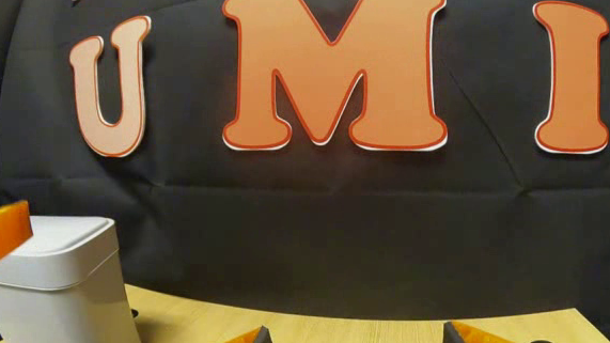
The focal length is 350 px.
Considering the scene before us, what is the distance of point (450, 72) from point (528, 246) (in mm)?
373

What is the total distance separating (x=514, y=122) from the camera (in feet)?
1.562

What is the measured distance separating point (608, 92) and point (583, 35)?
0.123 meters

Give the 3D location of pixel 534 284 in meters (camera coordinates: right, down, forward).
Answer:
(0.433, 0.248, 0.521)

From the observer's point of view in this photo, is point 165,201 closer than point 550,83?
No

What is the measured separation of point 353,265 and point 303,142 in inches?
10.36

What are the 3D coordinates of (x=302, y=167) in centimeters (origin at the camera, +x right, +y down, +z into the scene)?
(-0.4, -0.8, 57.6)

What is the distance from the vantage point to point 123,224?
0.707m

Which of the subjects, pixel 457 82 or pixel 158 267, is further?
pixel 158 267

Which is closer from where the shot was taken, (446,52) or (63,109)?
(446,52)

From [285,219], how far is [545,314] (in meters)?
0.585

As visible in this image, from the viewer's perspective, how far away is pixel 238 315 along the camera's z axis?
66.8 centimetres

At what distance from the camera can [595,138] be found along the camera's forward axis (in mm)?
437

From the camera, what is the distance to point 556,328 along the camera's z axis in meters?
0.484

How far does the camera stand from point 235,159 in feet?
1.978

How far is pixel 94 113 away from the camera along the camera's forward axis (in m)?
0.660

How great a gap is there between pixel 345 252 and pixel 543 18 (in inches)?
23.01

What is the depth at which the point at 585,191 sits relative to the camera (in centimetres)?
46.1

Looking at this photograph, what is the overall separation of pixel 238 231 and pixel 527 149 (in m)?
0.536

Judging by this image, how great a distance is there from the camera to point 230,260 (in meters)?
0.654

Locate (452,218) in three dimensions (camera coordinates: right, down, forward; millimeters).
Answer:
(244, 89, 533)
